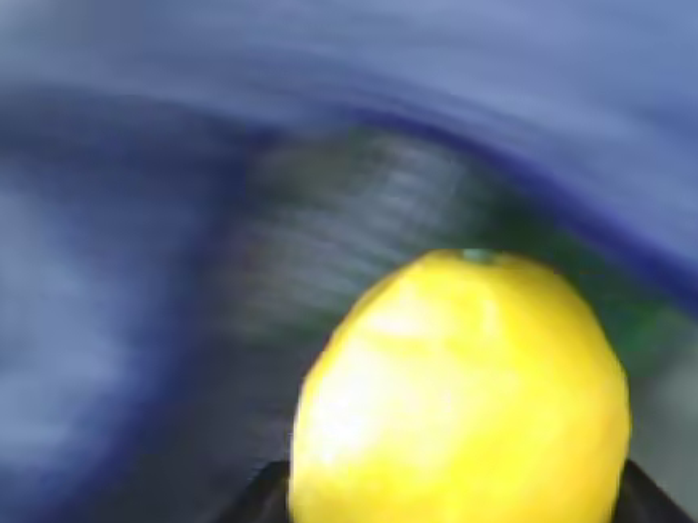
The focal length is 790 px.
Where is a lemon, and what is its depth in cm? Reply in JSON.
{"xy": [459, 445], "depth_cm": 9.3}
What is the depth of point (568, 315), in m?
0.11
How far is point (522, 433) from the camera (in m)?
0.09
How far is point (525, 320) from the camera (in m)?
0.10
